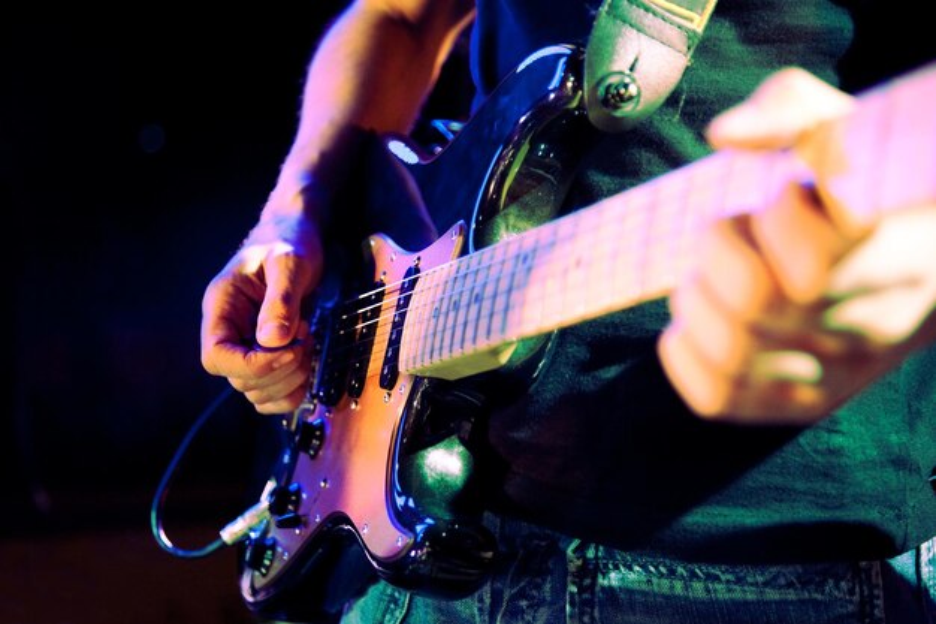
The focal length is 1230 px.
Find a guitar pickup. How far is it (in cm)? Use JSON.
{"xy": [398, 329], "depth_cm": 74.6}
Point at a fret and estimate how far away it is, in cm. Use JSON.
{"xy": [462, 303], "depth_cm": 66.9}
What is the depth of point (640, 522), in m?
0.660
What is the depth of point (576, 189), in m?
0.718
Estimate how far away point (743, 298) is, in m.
0.499
